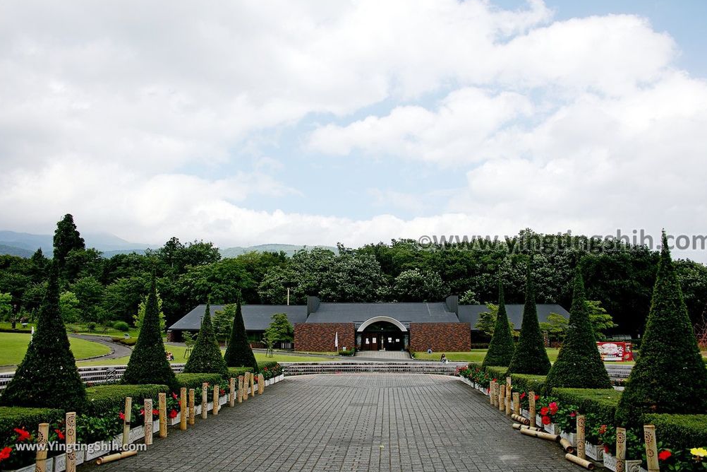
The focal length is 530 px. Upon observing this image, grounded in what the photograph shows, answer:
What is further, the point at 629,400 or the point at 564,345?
the point at 564,345

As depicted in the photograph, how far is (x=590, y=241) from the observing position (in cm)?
6798

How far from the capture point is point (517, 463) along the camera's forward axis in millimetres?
10391

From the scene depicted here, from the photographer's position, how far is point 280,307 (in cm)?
6040

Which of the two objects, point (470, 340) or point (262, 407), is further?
point (470, 340)

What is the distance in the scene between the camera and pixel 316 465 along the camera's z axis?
10.2 metres

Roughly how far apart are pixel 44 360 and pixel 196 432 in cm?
441

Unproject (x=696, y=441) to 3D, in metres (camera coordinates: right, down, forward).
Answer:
(5.05, 3.02, 7.79)

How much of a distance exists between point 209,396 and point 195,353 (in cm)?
352

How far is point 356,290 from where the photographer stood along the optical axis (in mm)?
66439

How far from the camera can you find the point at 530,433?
1317 cm

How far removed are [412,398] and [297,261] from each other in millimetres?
52155

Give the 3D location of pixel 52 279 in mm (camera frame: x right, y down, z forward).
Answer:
(-6476, 938, 11408)

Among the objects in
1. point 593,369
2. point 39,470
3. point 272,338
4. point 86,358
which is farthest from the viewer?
point 272,338

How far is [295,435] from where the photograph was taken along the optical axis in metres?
13.2

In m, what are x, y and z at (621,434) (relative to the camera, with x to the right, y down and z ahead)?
(4.49, 3.31, 8.83)

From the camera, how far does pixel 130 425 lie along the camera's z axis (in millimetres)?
11803

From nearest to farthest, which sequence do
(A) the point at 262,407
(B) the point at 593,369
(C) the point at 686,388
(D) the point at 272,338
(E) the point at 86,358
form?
(C) the point at 686,388 < (B) the point at 593,369 < (A) the point at 262,407 < (E) the point at 86,358 < (D) the point at 272,338

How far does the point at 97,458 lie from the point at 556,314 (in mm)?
49961

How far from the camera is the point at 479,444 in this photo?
12.2 metres

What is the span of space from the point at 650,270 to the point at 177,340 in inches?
2125

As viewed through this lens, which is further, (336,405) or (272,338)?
(272,338)

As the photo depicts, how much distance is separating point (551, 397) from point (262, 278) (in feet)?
214
